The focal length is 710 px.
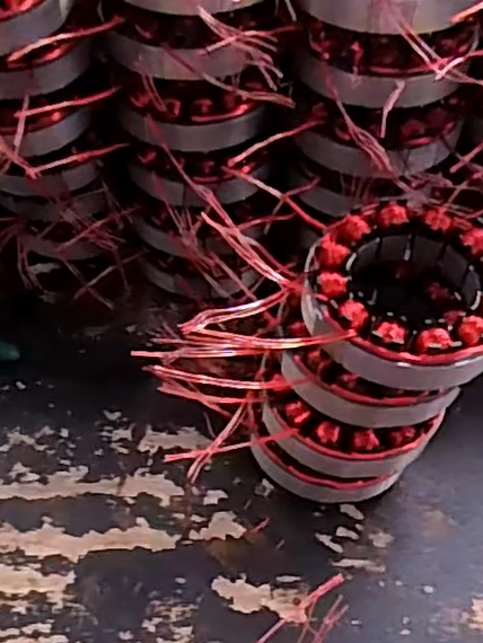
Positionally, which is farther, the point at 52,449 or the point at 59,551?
the point at 52,449

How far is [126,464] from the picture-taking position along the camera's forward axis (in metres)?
0.377

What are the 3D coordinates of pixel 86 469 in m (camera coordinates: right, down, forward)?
(-0.084, 0.080, 0.374)

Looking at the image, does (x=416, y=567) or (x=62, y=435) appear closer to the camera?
(x=416, y=567)

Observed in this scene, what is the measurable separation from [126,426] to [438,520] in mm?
174

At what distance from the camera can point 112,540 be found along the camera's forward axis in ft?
1.149

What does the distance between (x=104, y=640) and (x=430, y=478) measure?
0.616ft

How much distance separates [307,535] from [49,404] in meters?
0.161

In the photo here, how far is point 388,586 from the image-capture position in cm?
34.3

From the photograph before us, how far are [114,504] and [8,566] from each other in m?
0.060

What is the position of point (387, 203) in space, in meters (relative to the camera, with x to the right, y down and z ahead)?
(0.065, -0.052, 0.326)

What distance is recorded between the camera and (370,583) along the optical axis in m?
0.343

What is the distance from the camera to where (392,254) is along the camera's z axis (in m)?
0.328

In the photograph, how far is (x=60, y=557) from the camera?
343 millimetres

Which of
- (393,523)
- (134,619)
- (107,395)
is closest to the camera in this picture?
(134,619)

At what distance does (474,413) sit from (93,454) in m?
0.215

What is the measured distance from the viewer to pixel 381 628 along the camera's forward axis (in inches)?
12.93

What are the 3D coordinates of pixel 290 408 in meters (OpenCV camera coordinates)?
(0.023, 0.041, 0.329)

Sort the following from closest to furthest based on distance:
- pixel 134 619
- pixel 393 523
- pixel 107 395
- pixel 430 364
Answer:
pixel 430 364
pixel 134 619
pixel 393 523
pixel 107 395

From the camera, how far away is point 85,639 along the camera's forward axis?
0.319 meters

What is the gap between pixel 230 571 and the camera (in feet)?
1.122

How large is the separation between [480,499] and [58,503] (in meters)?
0.222

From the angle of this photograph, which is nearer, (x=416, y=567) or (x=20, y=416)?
(x=416, y=567)
